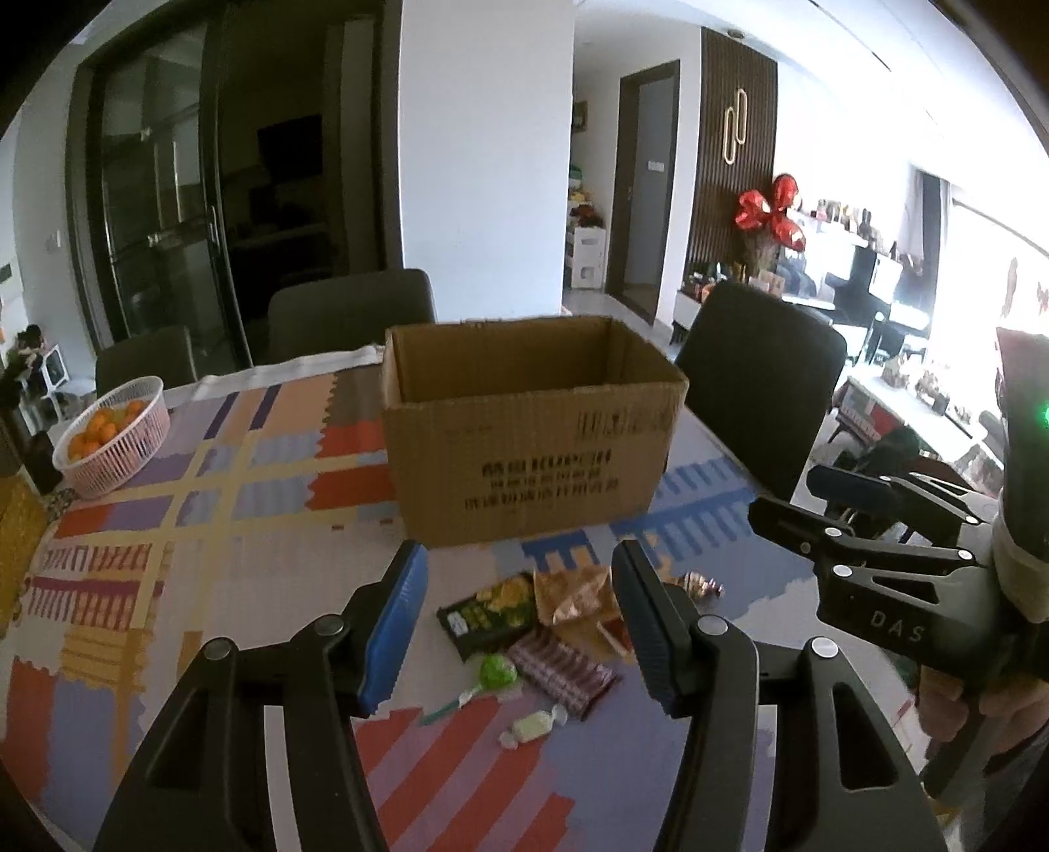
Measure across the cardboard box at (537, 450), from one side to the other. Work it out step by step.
True span ≈ 20.8 cm
Edge pixels: (530, 320), (543, 532)
Span in the image = √((543 − 530)² + (532 − 320)²) = 212 px
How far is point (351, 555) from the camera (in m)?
0.339
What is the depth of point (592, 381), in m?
0.446
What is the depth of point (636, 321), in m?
2.996
